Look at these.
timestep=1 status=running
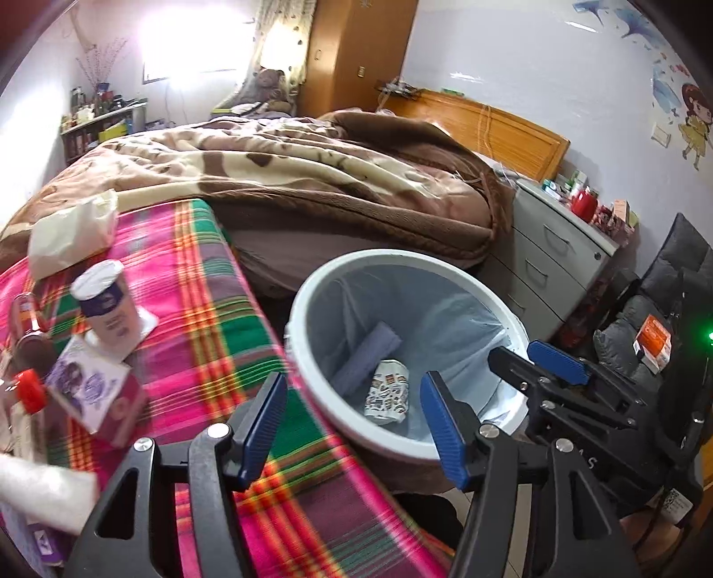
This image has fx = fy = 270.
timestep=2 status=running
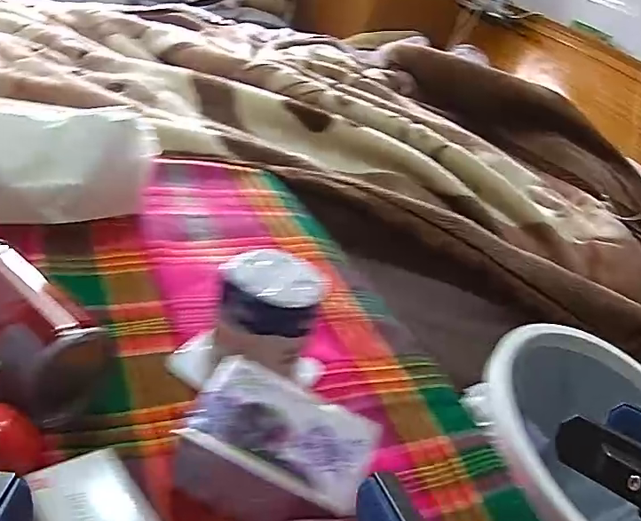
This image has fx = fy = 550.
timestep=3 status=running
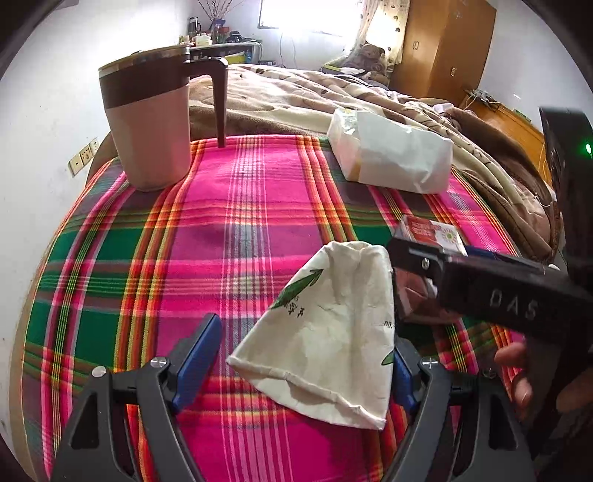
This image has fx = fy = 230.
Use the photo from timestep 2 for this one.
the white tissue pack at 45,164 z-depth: 310 mm
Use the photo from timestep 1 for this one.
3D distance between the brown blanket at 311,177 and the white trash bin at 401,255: 396 mm
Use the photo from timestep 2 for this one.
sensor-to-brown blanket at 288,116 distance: 787 mm
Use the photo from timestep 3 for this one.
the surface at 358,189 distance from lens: 215 mm
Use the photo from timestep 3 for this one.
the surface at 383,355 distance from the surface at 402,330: 58 mm
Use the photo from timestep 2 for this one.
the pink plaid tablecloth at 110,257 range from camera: 320 mm
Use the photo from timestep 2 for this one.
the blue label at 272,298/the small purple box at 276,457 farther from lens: the blue label
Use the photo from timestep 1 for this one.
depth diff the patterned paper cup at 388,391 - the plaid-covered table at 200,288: 103 mm
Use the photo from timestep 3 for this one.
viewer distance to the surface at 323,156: 243 mm
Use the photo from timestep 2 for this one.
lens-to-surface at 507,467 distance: 280 mm
